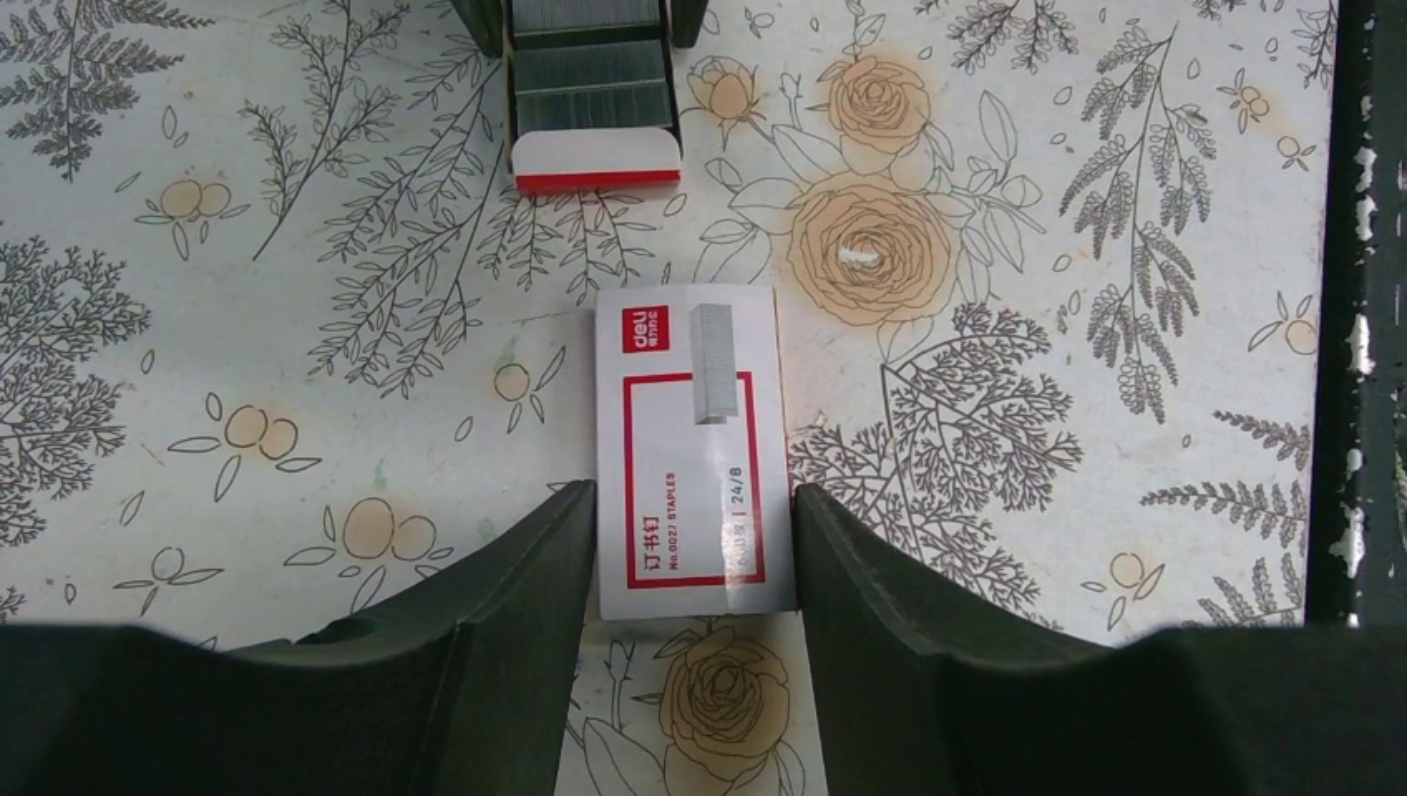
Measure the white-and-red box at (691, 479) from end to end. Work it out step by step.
True size ≈ 6.7 cm
Edges: (683, 285), (698, 613)
Size in the image = sqrt((698 - 683)^2 + (613 - 285)^2) = 328 px
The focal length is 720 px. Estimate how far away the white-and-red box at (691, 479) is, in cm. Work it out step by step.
Distance from the camera = focal length * true size / size in the image = 720 * 6.7 / 328 = 14.7 cm
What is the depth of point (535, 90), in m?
0.168
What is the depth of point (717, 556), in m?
0.139
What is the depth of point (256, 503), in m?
0.151
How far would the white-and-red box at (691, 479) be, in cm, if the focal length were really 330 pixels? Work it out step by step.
Distance from the camera = focal length * true size / size in the image = 330 * 6.7 / 328 = 6.7 cm
